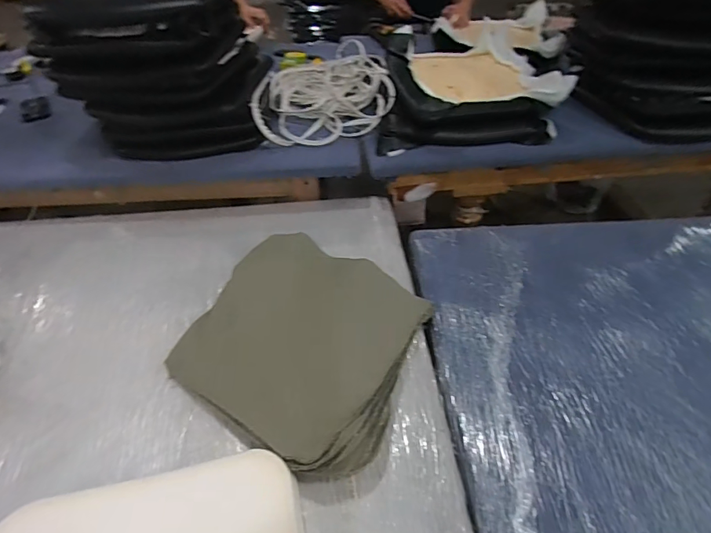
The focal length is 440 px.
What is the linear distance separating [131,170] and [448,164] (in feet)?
2.97

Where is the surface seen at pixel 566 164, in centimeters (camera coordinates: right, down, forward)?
(62.6, -30.2, 129.2)

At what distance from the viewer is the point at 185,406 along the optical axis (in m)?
0.84

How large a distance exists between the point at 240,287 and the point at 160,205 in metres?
0.52

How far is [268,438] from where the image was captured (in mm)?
739

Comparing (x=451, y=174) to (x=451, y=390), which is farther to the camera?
(x=451, y=174)

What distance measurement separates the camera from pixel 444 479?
0.74 metres

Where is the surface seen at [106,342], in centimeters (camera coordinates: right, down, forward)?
(-53.9, 16.4, 94.4)

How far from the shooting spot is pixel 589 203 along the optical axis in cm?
213.9

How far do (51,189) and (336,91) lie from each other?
2.934 feet

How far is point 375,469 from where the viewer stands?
745mm

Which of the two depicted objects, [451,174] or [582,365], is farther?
[451,174]

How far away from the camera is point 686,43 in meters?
1.17

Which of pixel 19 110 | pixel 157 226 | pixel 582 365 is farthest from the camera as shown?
pixel 19 110

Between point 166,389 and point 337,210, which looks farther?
point 337,210

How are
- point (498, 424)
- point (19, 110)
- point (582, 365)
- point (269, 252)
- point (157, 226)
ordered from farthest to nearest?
1. point (19, 110)
2. point (157, 226)
3. point (269, 252)
4. point (582, 365)
5. point (498, 424)

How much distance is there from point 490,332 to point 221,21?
101.7 centimetres

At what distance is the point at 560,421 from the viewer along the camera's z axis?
31.19 inches

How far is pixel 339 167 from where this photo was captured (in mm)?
1249

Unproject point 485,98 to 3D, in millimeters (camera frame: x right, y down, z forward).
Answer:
(373, -481, 1244)

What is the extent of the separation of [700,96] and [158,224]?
5.041 feet

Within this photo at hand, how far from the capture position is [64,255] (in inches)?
45.42
